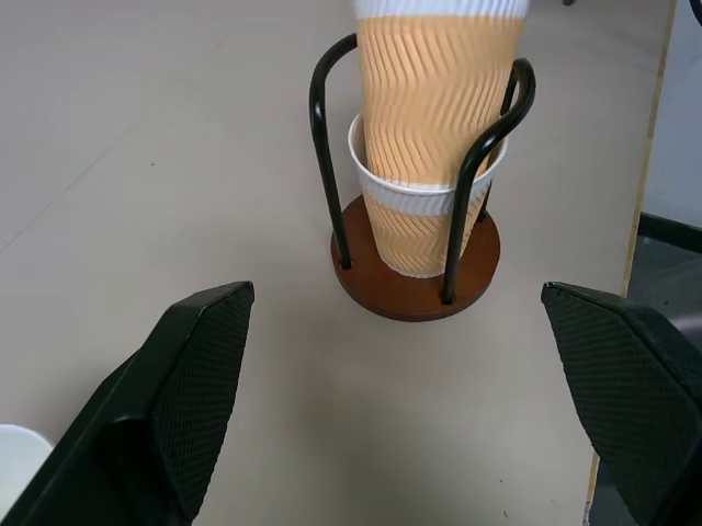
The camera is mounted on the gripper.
Input: Could you figure out which of the spot at pixel x=365, y=84 and the spot at pixel x=478, y=256 is farther away? Reply in plain English.
Output: The spot at pixel x=478, y=256.
Input: Can you tell if the spot at pixel x=385, y=63 is more than 0.3 m away from the camera? Yes or no?
Output: no
Input: Less than 0.2 m from the camera: is that where the spot at pixel x=406, y=54 is? Yes or no?
Output: yes
Input: How far is the spot at pixel x=517, y=109 from where the picture was taken? Reply in plain English.
Output: Close to 0.153 m.
Input: What is the depth value of the spot at pixel x=637, y=327? Reply in plain English.
Output: It's 0.072 m away.
